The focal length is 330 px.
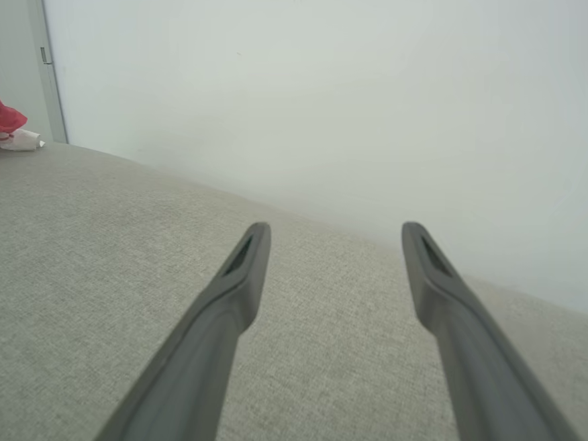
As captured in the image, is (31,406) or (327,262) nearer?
(31,406)

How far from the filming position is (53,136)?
869 mm

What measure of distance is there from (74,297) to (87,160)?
1.082 ft

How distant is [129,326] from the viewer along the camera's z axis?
204mm

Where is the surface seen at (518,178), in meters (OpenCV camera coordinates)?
(0.292, -0.054, 0.391)

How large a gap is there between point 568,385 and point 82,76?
1.010 meters

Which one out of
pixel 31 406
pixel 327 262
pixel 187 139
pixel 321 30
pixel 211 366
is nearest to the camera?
pixel 211 366

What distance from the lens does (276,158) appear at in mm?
582

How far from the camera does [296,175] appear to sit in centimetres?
57.3

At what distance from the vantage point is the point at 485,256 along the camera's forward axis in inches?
17.51

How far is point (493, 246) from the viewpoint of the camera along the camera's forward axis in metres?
0.434

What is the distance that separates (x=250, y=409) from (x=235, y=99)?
531mm

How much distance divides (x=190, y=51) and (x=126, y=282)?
0.511 m

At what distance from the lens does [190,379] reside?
0.067 meters

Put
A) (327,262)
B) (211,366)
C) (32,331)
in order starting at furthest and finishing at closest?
(327,262) → (32,331) → (211,366)

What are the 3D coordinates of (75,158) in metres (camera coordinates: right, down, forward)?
(-0.303, -0.087, 0.483)

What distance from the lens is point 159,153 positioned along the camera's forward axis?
0.747 m

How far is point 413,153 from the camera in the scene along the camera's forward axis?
1.485ft

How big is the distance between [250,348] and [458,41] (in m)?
0.417

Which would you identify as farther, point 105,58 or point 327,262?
point 105,58

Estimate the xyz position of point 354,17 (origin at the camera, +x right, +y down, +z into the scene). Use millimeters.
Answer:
(83, -279, 433)

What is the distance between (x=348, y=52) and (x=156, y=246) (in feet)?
1.199
